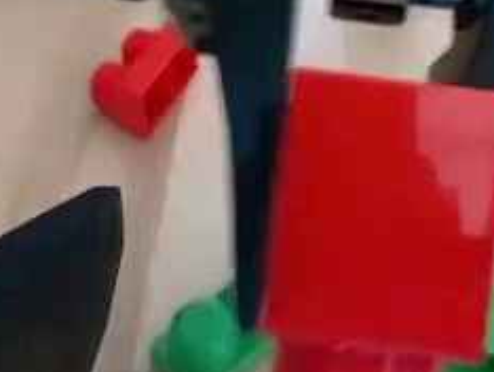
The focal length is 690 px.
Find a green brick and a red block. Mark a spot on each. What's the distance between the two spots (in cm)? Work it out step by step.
Green brick: at (205, 354), depth: about 25.6 cm
Red block: at (140, 83), depth: about 35.4 cm
Gap in the image plane: about 11.1 cm
Depth gap = 35.4 - 25.6 = 9.8 cm
Distance = sqrt(gap in the image plane^2 + depth gap^2) = sqrt(11.1^2 + 9.8^2) = 14.8 cm
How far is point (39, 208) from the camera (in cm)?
33.4
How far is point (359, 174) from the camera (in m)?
0.12
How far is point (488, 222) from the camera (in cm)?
11.7
